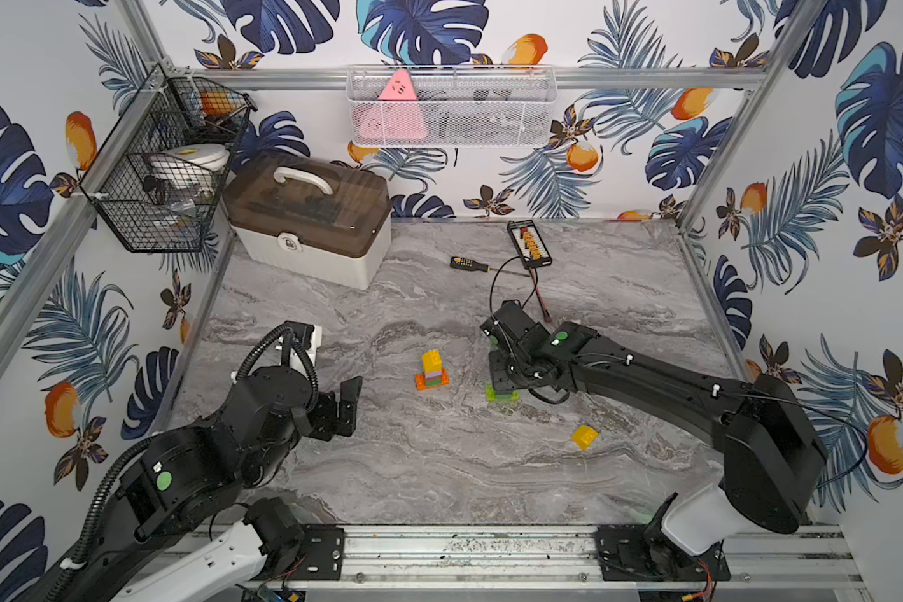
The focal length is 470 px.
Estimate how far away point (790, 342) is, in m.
0.909
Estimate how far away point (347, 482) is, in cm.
83.5
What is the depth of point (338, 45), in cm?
91.3
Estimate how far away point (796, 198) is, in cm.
89.0
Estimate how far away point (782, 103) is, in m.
0.951
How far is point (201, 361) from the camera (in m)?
0.985
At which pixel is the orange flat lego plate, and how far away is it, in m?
(440, 378), 0.940 m
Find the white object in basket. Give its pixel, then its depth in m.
(193, 164), 0.811 m
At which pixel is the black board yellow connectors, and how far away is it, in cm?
(529, 241), 116.7 cm
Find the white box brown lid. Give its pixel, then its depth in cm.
(321, 216), 100.7 cm
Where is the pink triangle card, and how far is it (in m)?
(395, 117), 0.886 m
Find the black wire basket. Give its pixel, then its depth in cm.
(159, 172), 81.5 cm
